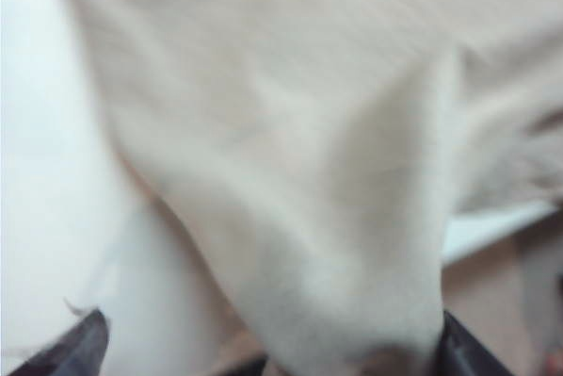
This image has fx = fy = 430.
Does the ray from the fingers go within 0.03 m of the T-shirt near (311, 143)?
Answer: yes
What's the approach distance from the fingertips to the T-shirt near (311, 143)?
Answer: 0.105 m
